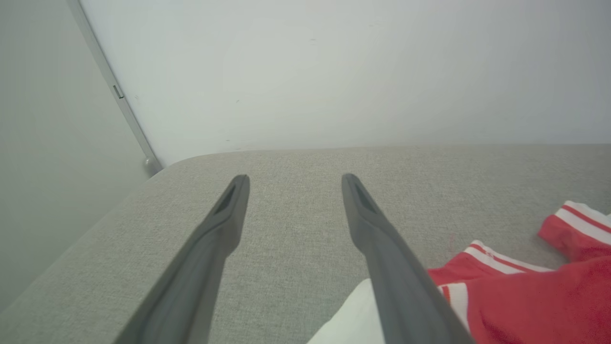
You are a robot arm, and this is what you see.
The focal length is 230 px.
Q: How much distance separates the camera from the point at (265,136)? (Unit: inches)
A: 25.2 in.
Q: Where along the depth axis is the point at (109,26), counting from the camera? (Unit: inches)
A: 21.6 in.
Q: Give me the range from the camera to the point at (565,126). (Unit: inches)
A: 19.2 in.
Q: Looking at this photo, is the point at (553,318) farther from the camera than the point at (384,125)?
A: No.
